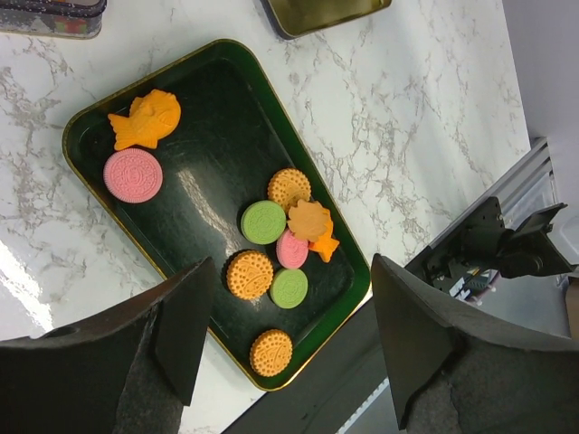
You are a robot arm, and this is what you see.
Does the width of the pink cookie at (133,174) fall short of 30 mm?
Answer: no
Horizontal centring check: should the pink cookie at (133,174) move left or right, with the camera held still?
Answer: right
With the wrist camera held in place, toward which side should the fish-shaped orange cookie at (154,117) be moved to centre it horizontally in the image?
Answer: right
